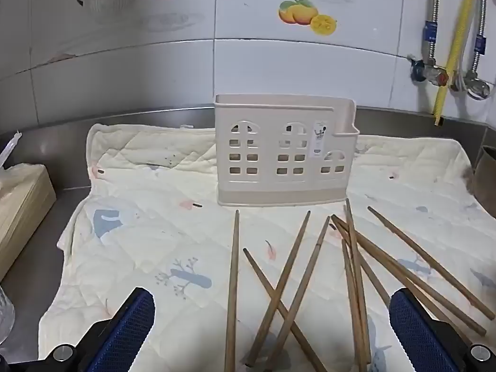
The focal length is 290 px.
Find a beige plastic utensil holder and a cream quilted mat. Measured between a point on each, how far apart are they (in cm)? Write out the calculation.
Beige plastic utensil holder: at (283, 153), depth ≈ 36.6 cm
Cream quilted mat: at (155, 234), depth ≈ 33.6 cm
Offset in the image plane ≈ 18.6 cm
Depth offset = 36.6 − 33.6 = 3.0 cm
Total distance = √(offset in the image plane² + depth offset²) = √(18.6² + 3.0²) = 18.8 cm
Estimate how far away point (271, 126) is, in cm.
34.3
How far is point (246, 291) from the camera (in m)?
0.278
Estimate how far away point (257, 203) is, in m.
0.402
